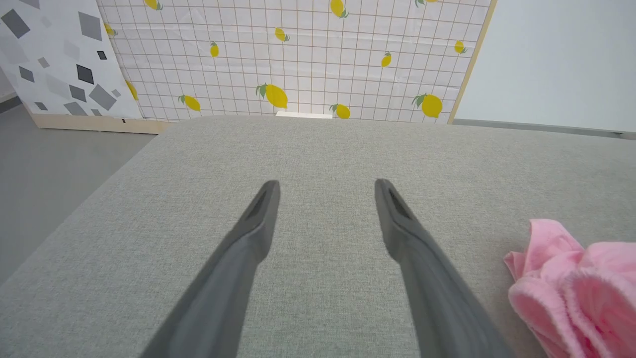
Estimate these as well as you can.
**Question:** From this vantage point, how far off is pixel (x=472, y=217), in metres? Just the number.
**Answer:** 0.241

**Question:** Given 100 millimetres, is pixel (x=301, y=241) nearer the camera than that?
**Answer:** nope

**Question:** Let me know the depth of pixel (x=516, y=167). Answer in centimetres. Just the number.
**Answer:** 31.2

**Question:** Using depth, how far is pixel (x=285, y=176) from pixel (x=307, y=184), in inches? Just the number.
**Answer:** 1.1

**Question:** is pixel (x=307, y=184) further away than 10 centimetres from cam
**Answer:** yep

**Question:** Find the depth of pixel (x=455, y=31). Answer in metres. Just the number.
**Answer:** 0.716

